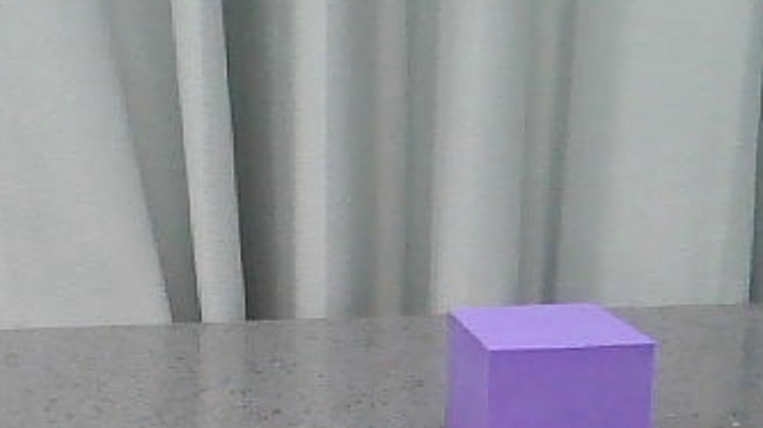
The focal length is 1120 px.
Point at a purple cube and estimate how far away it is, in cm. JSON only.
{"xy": [546, 381], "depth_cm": 40.4}
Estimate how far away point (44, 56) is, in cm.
63.5
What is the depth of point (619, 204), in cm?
68.7
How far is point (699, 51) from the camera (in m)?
0.653
